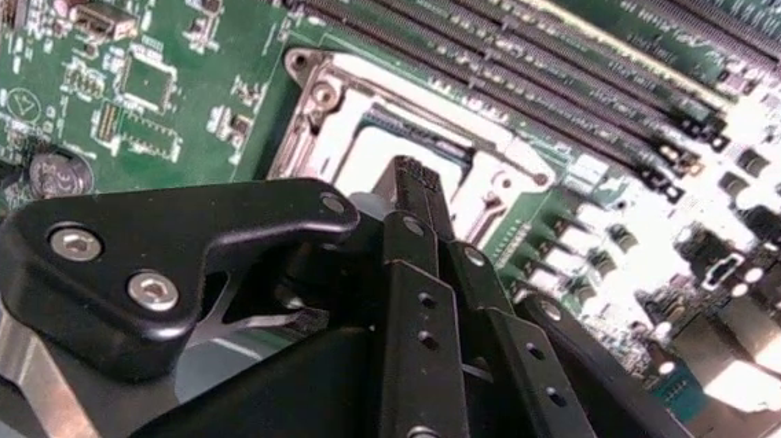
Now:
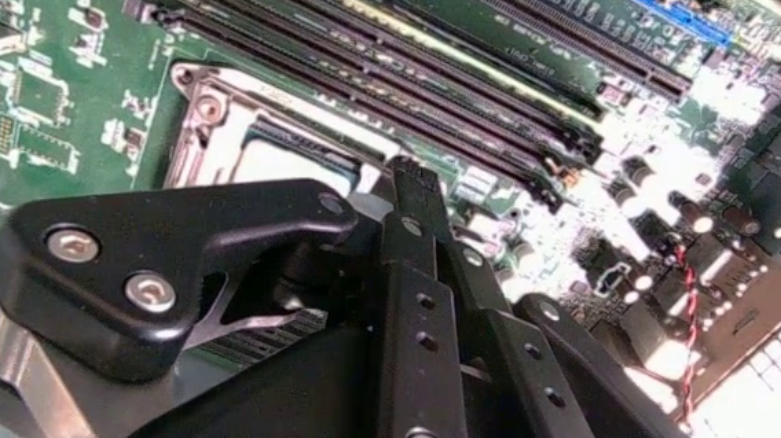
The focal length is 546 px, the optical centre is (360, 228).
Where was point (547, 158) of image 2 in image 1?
[662, 147]
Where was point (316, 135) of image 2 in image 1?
[431, 122]
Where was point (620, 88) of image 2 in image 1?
[743, 76]
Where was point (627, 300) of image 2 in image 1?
[734, 292]
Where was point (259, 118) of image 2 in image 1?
[373, 105]
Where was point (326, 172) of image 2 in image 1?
[440, 160]
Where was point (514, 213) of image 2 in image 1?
[622, 204]
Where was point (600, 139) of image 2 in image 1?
[717, 128]
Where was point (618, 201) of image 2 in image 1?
[730, 192]
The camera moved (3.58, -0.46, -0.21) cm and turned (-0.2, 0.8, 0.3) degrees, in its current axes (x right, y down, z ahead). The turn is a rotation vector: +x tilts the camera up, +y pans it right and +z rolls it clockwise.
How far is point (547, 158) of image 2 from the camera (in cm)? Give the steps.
In image 1: (662, 147)
Lens distortion: small
With the camera's turn undone = (662, 147) rotated by (0.2, -0.8, -0.3) degrees = (652, 144)
Shift in x = 652 - 547 = 105 px
Pixels from centre = 652 - 360 = 292 px
Depth = (focal length * move right - pixels from centre * move ahead) / shift = (546 * 3.58 - 292 * (-0.21)) / 105 = (1954.68 - (-61.32)) / 105 = 2016 / 105 = 19.2 cm
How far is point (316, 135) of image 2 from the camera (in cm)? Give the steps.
In image 1: (431, 122)
Lens distortion: small
With the camera's turn undone = (431, 122) rotated by (0.2, -0.8, -0.3) degrees = (423, 120)
Shift in x = 423 - 316 = 107 px
Pixels from centre = 423 - 360 = 63 px
Depth = (focal length * move right - pixels from centre * move ahead) / shift = (546 * 3.58 - 63 * (-0.21)) / 107 = (1954.68 - (-13.23)) / 107 = 1967.91 / 107 = 18.4 cm
